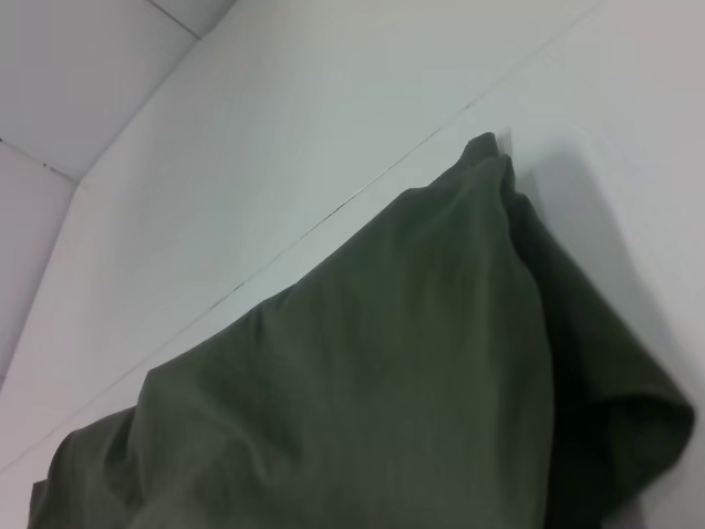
**From where the camera stands, is the spot at (563, 84) or the spot at (55, 216) closer?**
the spot at (563, 84)

**From where the camera stands, is the spot at (615, 139) or the spot at (76, 206) closer?**
the spot at (615, 139)

**From where the camera stands, is the spot at (234, 268) or the spot at (568, 361) closer?**
the spot at (568, 361)

**Length of the straight line joining the spot at (16, 61) and the spot at (55, 216)? Round it.**
27cm

**For this image, determine the depth of the spot at (16, 61). Round it.**
104cm

**What's the as-the-crow-flies distance from the spot at (615, 139) to the spot at (76, 206)? Round it.**
106cm

**Work out how far the spot at (568, 361) is from the spot at (563, 84). Round it.**
16cm

